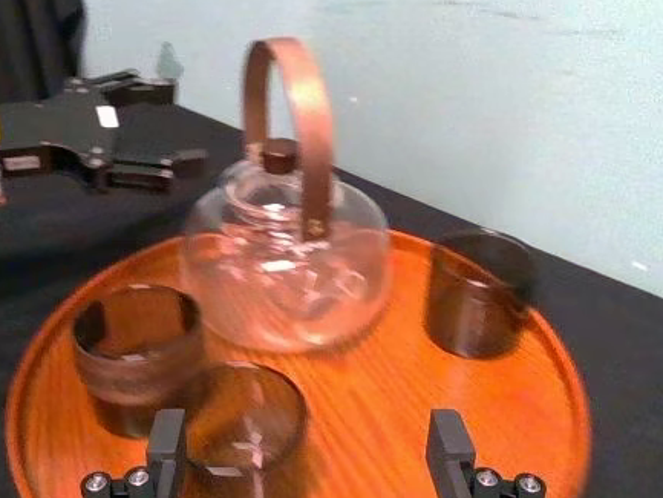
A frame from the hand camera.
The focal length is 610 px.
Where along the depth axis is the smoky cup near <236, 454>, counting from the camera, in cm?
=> 31.6
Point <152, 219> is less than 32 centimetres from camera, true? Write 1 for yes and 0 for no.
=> 0
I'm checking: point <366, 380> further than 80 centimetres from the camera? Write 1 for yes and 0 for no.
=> 0
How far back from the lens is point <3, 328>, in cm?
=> 41.1
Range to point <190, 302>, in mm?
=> 339
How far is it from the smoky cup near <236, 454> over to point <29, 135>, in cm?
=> 22.6
